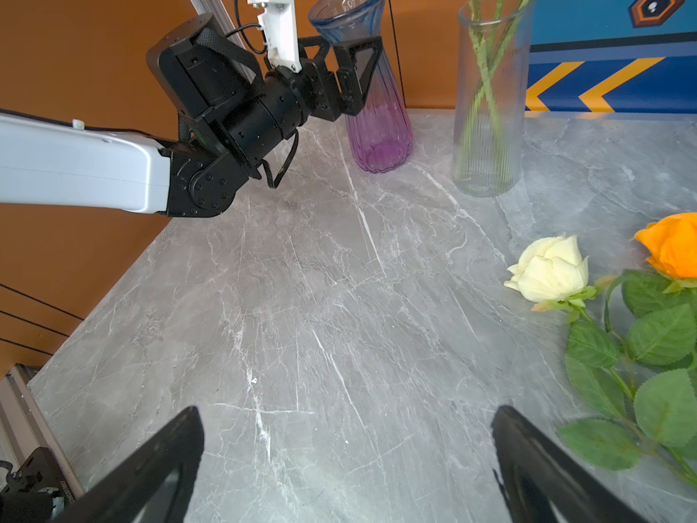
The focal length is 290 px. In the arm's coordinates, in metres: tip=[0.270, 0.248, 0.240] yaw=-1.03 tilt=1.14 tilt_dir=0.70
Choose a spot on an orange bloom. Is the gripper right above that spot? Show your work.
Orange bloom: pixel (695, 244)
Going straight down, the gripper lands at: (424, 465)
Offset right in the picture ≈ 0.261 m
Offset up in the picture ≈ 0.141 m
Picture right, in the arm's axes = (cos(yaw), sin(yaw)) = (cos(-1.03), sin(-1.03)) = (0.515, -0.857)
Picture up, in the arm's axes = (-sin(yaw), cos(yaw)) = (0.857, 0.515)
Move = offset right · picture right + offset up · picture up = 0.261 · (0.515, -0.857) + 0.141 · (0.857, 0.515) = (0.255, -0.151) m
New position = tip + move = (0.270, 0.248) + (0.255, -0.151) = (0.525, 0.097) m
Distance to move = √(0.255² + (-0.151)²) = 0.296 m
Lined up (within 0.02 m)? 0.296 ≥ 0.02, so no
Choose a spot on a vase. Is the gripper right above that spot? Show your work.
Vase: pixel (495, 22)
Going straight down, the gripper lands at: (424, 465)
Offset right in the picture ≈ 0.136 m
Offset up in the picture ≈ 0.302 m
Picture right, in the arm's axes = (cos(yaw), sin(yaw)) = (cos(-1.03), sin(-1.03)) = (0.515, -0.857)
Picture up, in the arm's axes = (-sin(yaw), cos(yaw)) = (0.857, 0.515)
Move = offset right · picture right + offset up · picture up = 0.136 · (0.515, -0.857) + 0.302 · (0.857, 0.515) = (0.329, 0.039) m
New position = tip + move = (0.270, 0.248) + (0.329, 0.039) = (0.599, 0.287) m
Distance to move = √(0.329² + 0.039²) = 0.331 m
Lined up (within 0.02 m)? 0.331 ≥ 0.02, so no
